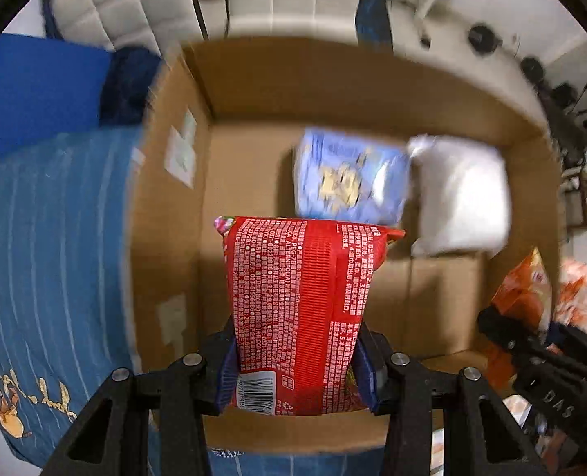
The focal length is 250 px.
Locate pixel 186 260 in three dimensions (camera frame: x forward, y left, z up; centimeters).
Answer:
(17.8, 8.1, -1.7)

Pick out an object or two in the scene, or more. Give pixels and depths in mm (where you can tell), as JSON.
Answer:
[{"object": "blue striped cover", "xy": [47, 254]}, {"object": "light blue packet", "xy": [349, 176], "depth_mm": 199}, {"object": "open cardboard box", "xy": [251, 87], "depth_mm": 162}, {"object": "white soft pack", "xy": [460, 196], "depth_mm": 184}, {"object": "blue mat", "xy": [31, 90]}, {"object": "red snack packet", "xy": [301, 294], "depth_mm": 81}]

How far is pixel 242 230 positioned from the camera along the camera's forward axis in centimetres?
8.3

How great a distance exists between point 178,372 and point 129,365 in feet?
0.70

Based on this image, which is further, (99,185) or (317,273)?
(99,185)

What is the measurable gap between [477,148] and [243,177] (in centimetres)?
23.9

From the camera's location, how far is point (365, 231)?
84 mm

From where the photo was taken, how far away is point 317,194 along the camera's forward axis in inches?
7.62

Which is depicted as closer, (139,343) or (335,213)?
(139,343)

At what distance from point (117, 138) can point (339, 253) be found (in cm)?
28.3

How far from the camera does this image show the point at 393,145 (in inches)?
8.83

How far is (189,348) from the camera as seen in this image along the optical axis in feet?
0.57

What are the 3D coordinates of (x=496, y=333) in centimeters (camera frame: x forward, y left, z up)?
(11.3, -13.1, -6.0)

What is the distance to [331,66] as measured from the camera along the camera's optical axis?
13.9 cm

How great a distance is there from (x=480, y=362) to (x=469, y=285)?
91 mm

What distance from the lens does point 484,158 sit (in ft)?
0.62

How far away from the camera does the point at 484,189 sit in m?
0.19

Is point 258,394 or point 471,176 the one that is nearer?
point 258,394
